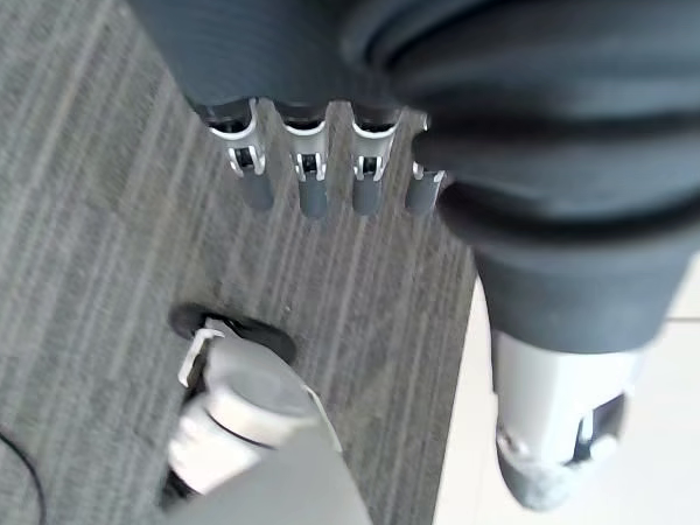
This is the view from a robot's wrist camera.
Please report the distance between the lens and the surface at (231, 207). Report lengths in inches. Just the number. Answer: 23
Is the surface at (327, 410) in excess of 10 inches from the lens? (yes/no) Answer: yes
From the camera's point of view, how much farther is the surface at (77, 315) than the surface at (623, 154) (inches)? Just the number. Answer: 18
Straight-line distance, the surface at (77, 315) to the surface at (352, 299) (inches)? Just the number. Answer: 15
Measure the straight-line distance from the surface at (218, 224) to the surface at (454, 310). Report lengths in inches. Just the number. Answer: 18
